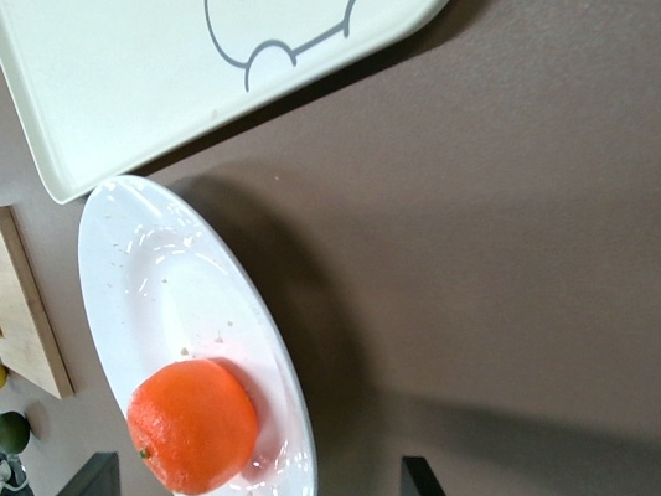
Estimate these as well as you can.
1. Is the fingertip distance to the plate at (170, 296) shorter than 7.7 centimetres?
No
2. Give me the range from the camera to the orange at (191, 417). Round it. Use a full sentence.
From the viewpoint of this photo, the orange at (191, 417) is 25 centimetres away.
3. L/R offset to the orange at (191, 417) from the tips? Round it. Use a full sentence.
Seen from the wrist camera, the orange at (191, 417) is offset from the fingertips by 4 centimetres left.
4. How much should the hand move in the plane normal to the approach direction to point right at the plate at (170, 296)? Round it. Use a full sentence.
In the end effector's frame, pointing the fingers straight at the plate at (170, 296) calls for a shift of 7 centimetres left and 4 centimetres up.
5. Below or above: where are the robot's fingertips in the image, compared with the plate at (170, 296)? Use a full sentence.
The robot's fingertips appear below the plate at (170, 296) in the image.
